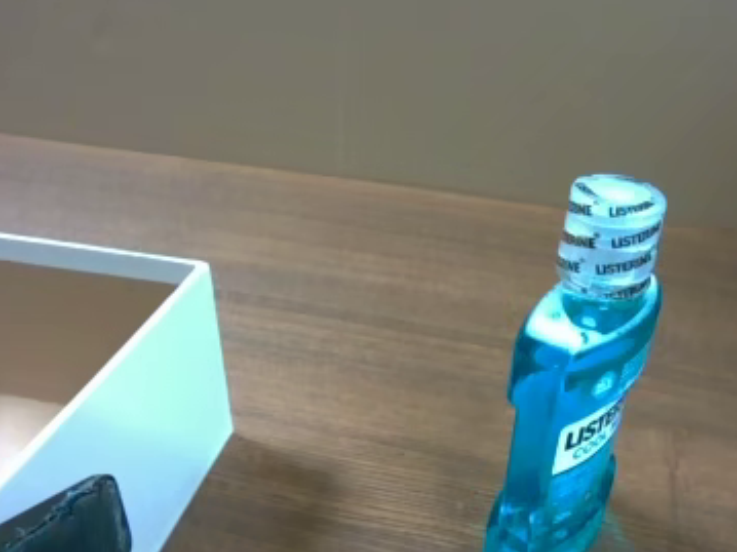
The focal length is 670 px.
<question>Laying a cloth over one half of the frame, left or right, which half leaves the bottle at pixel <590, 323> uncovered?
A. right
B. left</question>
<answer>B</answer>
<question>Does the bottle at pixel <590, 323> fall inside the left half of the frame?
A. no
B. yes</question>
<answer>A</answer>
